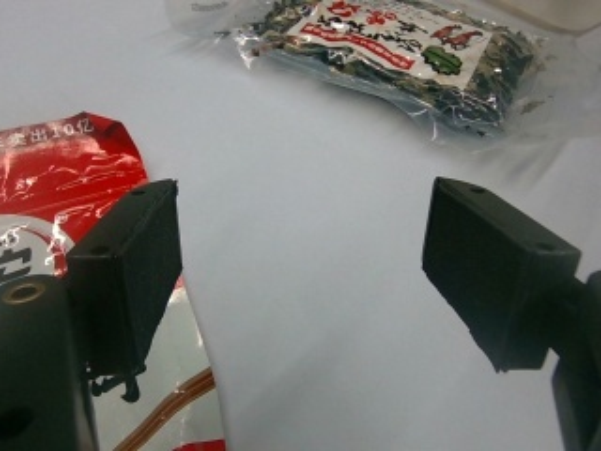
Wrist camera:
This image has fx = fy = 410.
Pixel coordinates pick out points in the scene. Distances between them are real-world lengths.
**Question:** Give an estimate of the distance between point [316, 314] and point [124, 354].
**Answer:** Around 9.6 centimeters.

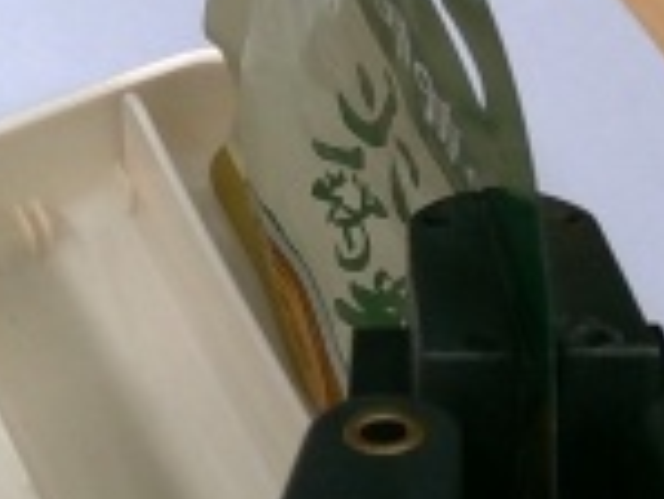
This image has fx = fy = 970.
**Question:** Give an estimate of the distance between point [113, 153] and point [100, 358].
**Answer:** Around 4.9 centimeters.

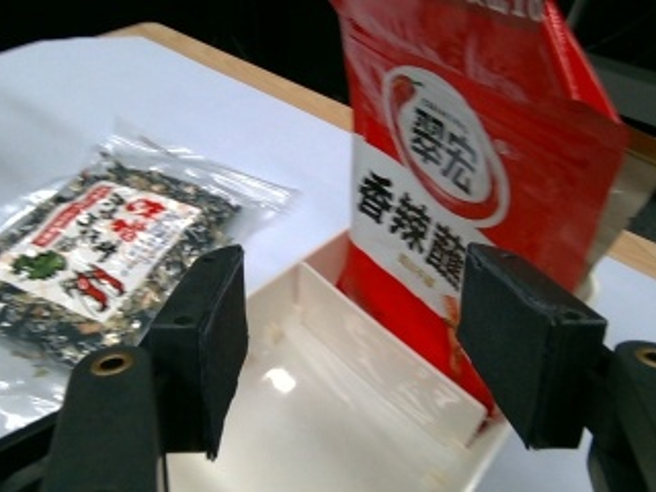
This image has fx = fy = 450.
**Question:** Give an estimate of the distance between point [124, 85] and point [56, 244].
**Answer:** Around 28.3 centimeters.

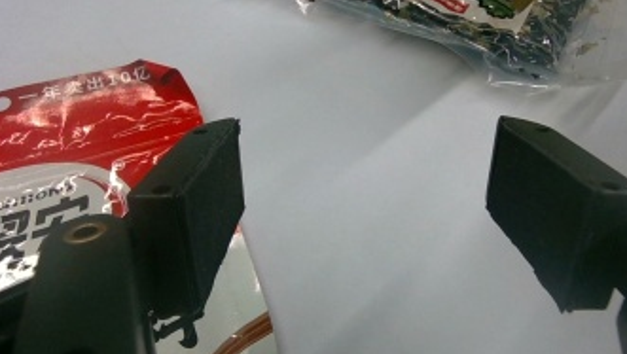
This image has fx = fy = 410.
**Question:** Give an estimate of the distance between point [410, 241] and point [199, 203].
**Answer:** Around 10.9 centimeters.

